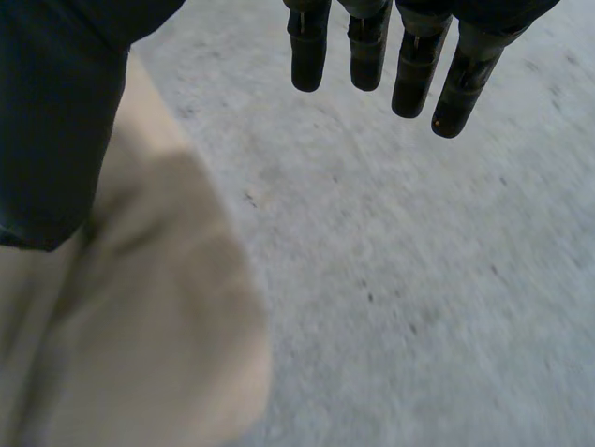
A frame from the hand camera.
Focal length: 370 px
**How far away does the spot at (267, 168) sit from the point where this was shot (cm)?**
about 61.8 cm

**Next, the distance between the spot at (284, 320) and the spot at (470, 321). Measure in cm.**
about 26.9 cm

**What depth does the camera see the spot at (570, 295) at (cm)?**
about 50.5 cm

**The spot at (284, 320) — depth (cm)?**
about 56.8 cm

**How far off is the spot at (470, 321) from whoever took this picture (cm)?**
about 52.1 cm

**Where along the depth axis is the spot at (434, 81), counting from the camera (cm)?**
about 59.3 cm

